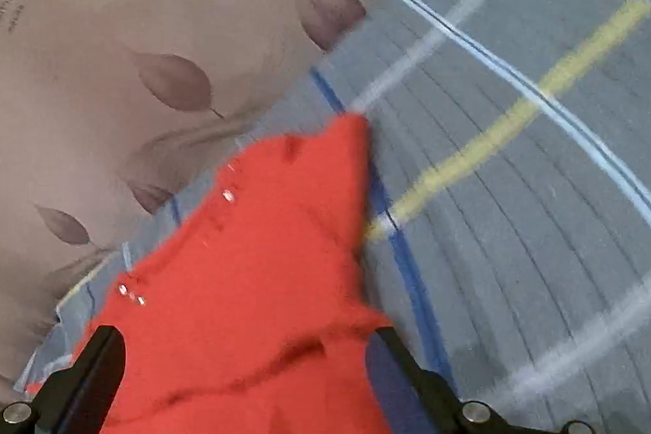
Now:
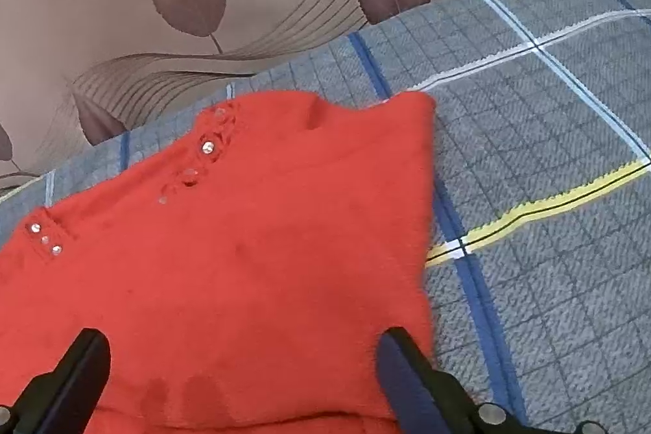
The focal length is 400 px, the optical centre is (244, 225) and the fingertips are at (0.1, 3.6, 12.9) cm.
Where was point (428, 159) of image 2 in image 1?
[367, 159]
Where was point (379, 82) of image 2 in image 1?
[335, 103]
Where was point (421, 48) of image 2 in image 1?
[360, 62]
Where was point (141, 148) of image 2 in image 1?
[187, 207]
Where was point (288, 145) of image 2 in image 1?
[279, 178]
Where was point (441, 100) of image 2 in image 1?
[374, 105]
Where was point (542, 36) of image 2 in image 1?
[449, 13]
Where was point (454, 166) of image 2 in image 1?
[386, 158]
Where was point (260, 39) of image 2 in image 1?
[247, 98]
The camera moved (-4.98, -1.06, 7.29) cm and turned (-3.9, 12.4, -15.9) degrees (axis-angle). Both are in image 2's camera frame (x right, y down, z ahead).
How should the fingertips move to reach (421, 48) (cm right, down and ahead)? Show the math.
Same point in image 1: (360, 62)
Lens distortion: too large to triangulate
Depth ~ 21.6 cm
Right of the camera ~ 11.2 cm
Down from the camera ~ -11.2 cm
Offset = (right, down, depth) - fingertips = (11.2, -11.2, 21.6) - (0.1, 3.6, 12.9) = (11.1, -14.8, 8.7) cm
Is that point where the fingertips would close? no
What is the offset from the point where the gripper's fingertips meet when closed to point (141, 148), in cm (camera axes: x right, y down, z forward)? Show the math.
Same point in image 1: (187, 207)
Lens distortion: too large to triangulate
Depth ~ 31.9 cm
Right of the camera ~ -8.6 cm
Down from the camera ~ -6.4 cm
Offset = (right, down, depth) - fingertips = (-8.6, -6.4, 31.9) - (0.1, 3.6, 12.9) = (-8.7, -10.0, 19.0) cm
Is that point where the fingertips would close? no
